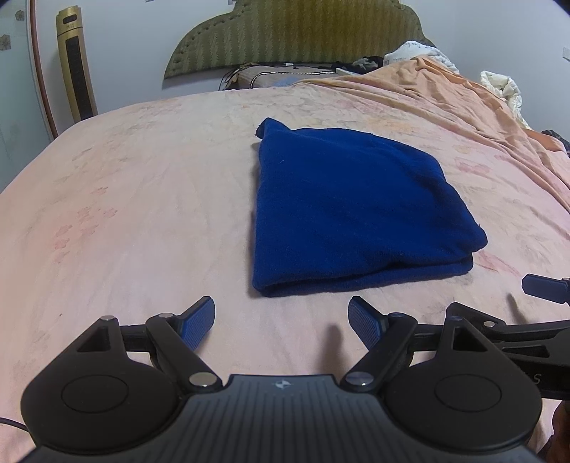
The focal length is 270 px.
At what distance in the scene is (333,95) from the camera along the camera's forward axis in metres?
0.603

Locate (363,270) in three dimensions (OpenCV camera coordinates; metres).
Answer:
(0.062, 0.027, 0.190)

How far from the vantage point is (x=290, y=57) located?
4.283 feet

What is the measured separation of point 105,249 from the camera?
22.0 cm

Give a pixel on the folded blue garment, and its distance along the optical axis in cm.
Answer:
(349,214), 21.5 cm

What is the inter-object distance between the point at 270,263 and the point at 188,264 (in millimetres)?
75

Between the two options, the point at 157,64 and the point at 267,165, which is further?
the point at 157,64

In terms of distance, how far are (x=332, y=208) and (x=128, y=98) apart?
1.478 m

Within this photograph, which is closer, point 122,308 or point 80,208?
point 122,308

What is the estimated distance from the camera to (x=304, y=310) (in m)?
0.184

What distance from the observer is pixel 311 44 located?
1.281 m

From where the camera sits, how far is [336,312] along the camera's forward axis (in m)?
0.182

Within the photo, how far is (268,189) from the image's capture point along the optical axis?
23.0 centimetres

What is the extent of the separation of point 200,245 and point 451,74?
92.9 cm

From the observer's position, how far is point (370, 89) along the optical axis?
0.600 m

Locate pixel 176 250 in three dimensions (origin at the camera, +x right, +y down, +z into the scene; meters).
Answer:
(-0.092, 0.014, 0.223)

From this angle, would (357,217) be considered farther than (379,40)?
No

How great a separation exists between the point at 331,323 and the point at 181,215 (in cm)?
17.9
